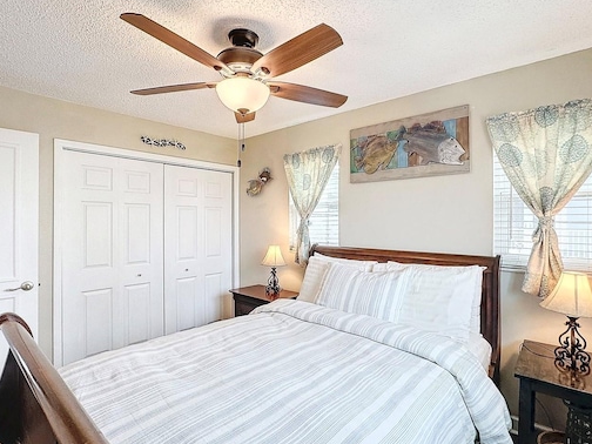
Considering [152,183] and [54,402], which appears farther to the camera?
[152,183]

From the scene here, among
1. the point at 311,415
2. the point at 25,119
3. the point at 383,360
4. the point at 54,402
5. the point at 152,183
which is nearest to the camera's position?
the point at 54,402

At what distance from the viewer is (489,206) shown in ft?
7.39

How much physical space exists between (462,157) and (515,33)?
0.82 meters

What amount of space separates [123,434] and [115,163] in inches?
108

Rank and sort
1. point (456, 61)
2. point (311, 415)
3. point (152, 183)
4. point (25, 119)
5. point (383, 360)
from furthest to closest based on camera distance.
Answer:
point (152, 183) > point (25, 119) > point (456, 61) > point (383, 360) > point (311, 415)

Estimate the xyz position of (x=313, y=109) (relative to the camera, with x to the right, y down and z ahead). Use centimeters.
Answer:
(17, -107, 313)

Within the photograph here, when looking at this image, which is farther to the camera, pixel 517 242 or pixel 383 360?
pixel 517 242

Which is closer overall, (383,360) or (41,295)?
(383,360)

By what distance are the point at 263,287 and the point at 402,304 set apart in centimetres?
198

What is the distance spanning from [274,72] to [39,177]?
230cm

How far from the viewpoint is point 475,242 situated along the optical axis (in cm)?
231

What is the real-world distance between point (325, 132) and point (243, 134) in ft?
3.87

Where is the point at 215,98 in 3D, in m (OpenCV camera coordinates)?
(-0.68, -1.06, 2.84)

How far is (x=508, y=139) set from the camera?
212 cm

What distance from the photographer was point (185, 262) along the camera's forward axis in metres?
3.75

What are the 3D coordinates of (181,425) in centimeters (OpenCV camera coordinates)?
(-37, 67, 111)

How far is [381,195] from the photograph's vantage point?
2822 millimetres

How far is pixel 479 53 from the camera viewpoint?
2018 mm

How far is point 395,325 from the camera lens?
1.86 m

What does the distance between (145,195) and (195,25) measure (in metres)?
2.08

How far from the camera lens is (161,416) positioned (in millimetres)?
1173

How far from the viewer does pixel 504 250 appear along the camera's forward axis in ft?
7.20
